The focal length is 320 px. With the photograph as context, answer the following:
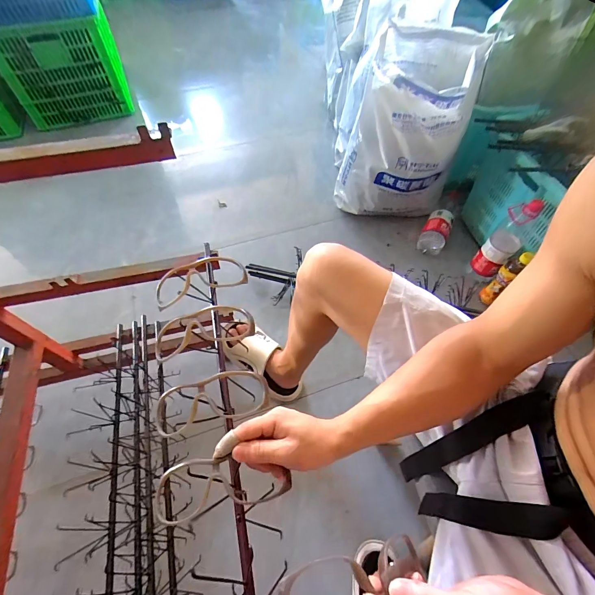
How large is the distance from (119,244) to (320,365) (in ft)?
2.72

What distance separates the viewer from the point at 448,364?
1.227 ft

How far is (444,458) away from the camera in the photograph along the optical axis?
1.465ft

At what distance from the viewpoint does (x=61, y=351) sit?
0.71 metres

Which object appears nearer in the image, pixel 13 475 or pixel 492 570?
pixel 492 570

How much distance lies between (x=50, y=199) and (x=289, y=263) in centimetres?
76.9

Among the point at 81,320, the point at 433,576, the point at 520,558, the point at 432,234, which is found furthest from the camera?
the point at 432,234

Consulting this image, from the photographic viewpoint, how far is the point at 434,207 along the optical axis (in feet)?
3.91

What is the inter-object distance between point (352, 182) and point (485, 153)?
0.44 meters

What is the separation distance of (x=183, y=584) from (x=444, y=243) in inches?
44.03

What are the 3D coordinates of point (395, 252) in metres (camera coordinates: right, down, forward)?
(0.351, -0.161, 1.161)

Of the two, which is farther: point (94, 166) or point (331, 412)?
point (331, 412)

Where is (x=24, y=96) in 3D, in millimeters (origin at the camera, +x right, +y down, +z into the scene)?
(-1261, -929, 1492)

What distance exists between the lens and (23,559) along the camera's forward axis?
605 mm

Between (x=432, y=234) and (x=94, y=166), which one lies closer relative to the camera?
(x=94, y=166)

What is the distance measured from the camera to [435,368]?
0.38 meters

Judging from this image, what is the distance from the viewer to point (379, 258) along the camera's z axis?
1151 mm

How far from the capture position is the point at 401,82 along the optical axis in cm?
78.5

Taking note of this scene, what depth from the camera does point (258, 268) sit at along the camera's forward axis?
98.7 cm

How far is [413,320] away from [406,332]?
1.9 centimetres

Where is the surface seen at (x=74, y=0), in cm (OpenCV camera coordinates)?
(-98.3, -131.1, 142.4)

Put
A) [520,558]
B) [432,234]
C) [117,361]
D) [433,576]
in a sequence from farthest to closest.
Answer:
[432,234] > [117,361] > [433,576] > [520,558]

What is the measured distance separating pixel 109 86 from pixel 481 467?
2098mm
